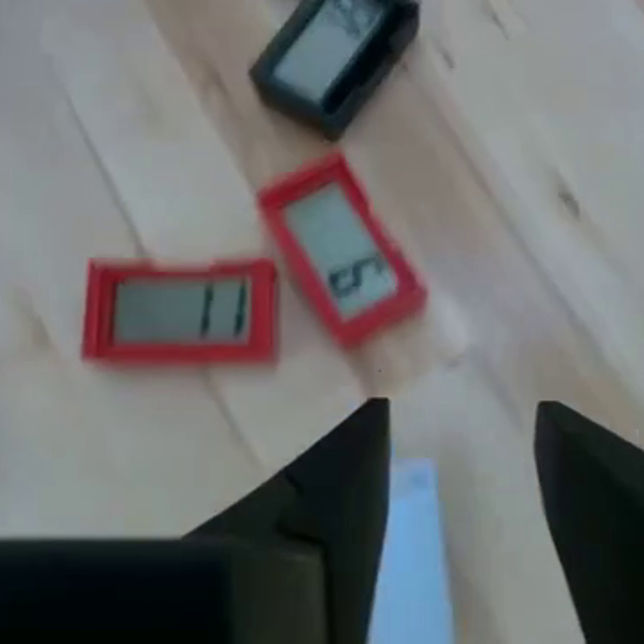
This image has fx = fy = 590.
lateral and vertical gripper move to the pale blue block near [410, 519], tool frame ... Left by 0.011 m; down by 0.063 m.
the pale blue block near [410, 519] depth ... 0.179 m.
